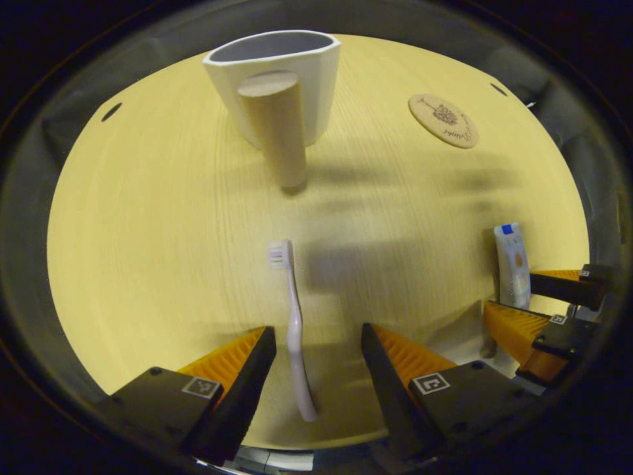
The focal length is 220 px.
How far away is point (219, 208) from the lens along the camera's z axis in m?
0.16

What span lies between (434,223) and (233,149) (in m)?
0.19

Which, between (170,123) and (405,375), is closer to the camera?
(405,375)

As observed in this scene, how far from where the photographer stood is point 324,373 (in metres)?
0.14

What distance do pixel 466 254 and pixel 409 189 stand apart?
8.7 centimetres

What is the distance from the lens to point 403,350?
10.0 cm

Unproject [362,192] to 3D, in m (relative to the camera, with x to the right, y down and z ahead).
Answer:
(0.037, -0.040, 0.162)

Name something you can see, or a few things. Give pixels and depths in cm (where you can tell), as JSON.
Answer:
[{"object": "toothbrush", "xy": [293, 316], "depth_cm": 14.4}, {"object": "yellow worktop", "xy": [150, 231], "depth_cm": 15.1}, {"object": "cup", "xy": [318, 88]}]

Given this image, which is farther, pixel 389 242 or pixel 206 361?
pixel 389 242

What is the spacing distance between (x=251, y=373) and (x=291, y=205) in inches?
5.19

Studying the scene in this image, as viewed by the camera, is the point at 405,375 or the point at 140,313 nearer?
the point at 405,375

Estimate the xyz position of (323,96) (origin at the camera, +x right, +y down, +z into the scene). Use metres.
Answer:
(0.006, -0.108, 0.113)

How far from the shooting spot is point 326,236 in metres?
0.16

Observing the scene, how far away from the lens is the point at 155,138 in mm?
164

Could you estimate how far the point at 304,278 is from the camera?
15.1 centimetres

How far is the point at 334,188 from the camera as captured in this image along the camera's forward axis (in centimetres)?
16.2

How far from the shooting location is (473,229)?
0.16 meters

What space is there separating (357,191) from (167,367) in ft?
0.86
